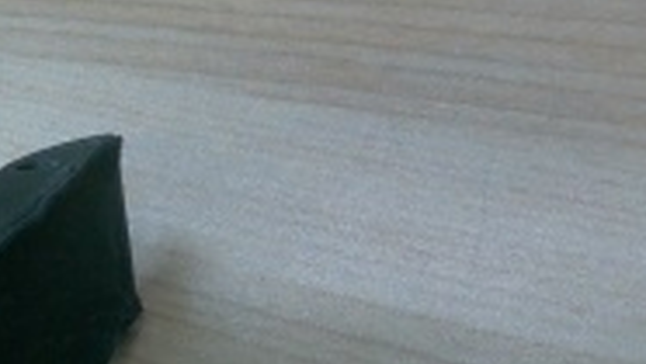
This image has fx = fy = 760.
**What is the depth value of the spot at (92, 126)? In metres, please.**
Looks like 0.115 metres.

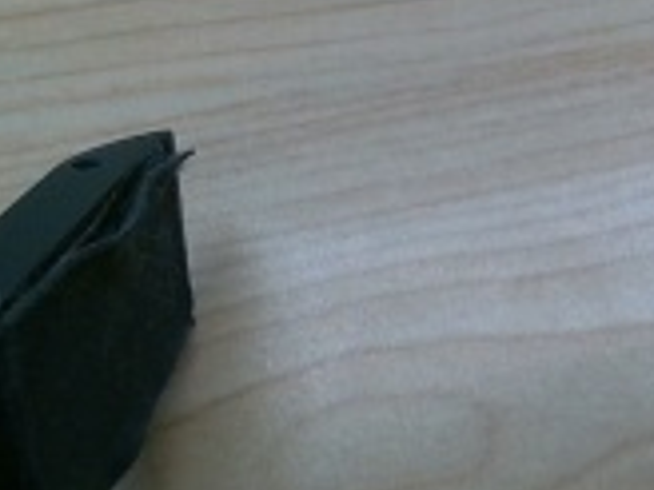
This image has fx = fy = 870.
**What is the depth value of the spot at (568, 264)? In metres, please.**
Looks like 0.114 metres.

